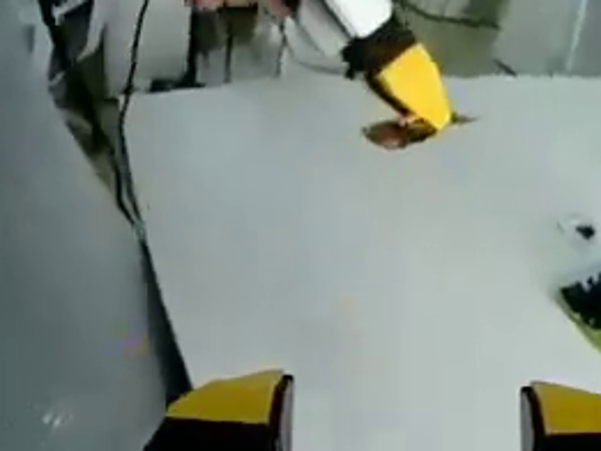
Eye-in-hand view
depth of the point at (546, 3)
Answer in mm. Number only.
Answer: 2444
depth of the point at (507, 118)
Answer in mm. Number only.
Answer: 643
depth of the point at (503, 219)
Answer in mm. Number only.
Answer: 454
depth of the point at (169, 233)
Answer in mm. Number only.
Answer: 389
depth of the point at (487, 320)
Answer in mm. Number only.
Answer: 353
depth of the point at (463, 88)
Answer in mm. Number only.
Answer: 697
